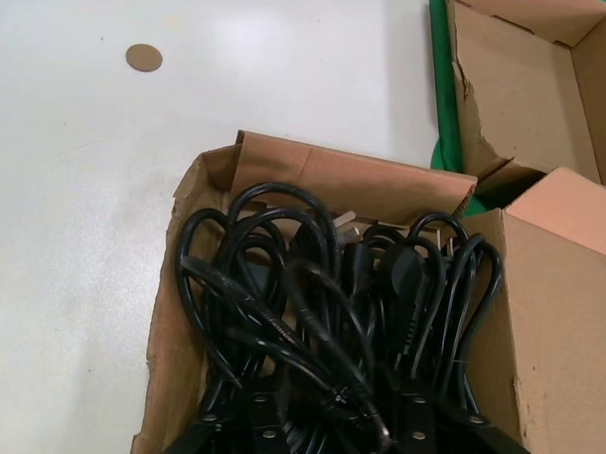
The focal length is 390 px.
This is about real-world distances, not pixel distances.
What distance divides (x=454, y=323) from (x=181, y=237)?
17.7 cm

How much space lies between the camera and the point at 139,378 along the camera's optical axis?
22.3 centimetres

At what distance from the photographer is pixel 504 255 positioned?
0.28 metres

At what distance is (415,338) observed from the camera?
0.23 m

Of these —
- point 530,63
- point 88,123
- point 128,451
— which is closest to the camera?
point 128,451

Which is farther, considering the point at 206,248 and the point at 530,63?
the point at 530,63

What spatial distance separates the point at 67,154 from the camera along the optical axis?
0.26m

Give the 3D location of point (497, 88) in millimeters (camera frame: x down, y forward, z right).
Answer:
(-143, 399, 201)

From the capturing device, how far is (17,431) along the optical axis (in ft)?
0.65

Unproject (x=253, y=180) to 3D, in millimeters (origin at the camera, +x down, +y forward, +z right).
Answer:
(-30, 254, -32)

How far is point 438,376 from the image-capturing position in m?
0.24

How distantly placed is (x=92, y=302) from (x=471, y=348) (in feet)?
0.82

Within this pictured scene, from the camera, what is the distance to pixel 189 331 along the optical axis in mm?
211

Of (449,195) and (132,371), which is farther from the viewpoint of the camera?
(449,195)

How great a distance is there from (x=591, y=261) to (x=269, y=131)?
0.30 metres

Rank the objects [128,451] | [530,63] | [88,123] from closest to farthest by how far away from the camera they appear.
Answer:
1. [128,451]
2. [88,123]
3. [530,63]

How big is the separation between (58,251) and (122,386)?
0.293 ft

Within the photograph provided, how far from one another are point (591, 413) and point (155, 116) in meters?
0.38

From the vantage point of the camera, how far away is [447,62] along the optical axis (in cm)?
37.3

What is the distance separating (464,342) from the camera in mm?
252

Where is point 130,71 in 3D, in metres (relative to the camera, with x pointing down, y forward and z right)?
(-0.116, 0.290, -0.128)

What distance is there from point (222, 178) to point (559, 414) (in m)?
0.28
